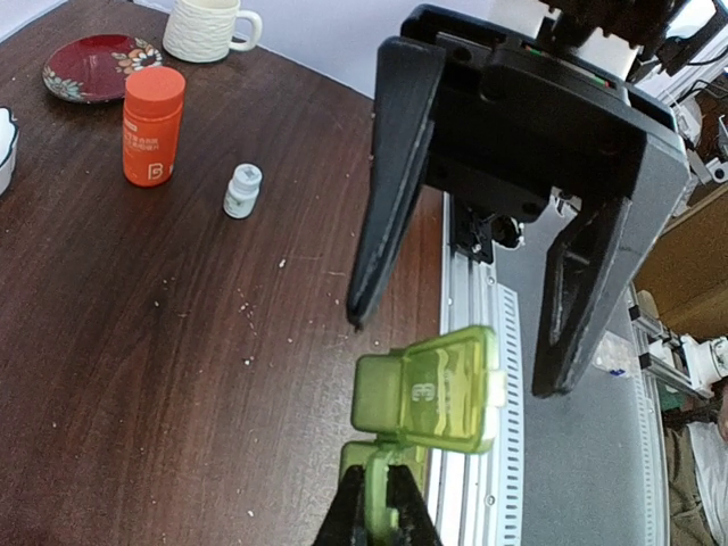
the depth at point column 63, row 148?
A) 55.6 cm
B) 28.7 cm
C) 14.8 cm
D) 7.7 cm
B
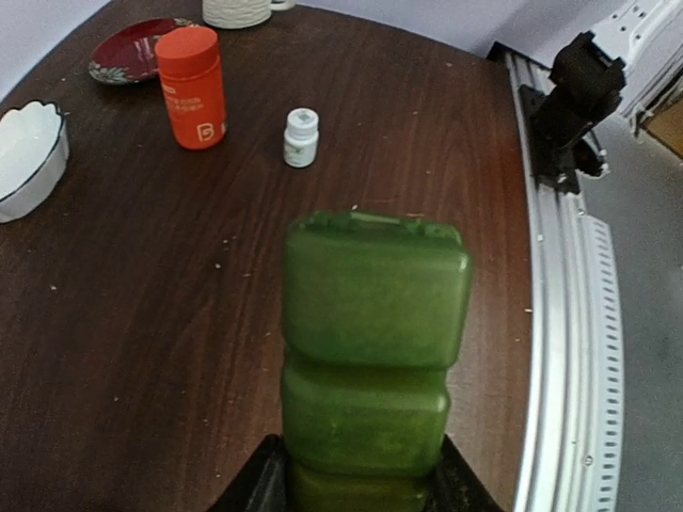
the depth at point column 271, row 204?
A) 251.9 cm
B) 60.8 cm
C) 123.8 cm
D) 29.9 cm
D
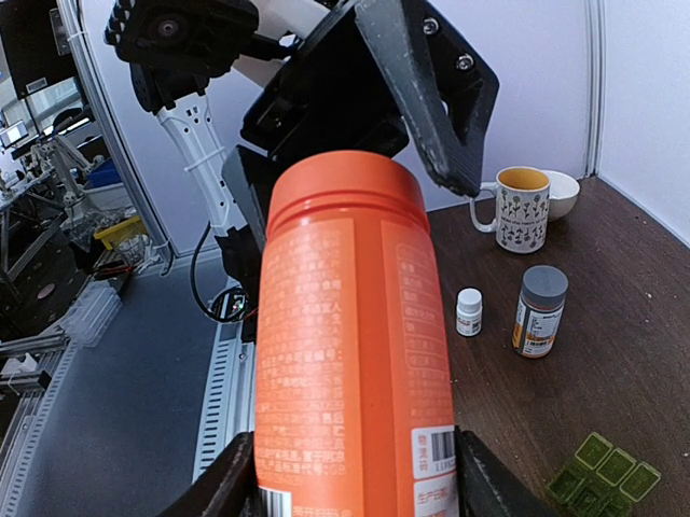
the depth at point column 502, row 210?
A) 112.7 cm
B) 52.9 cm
B
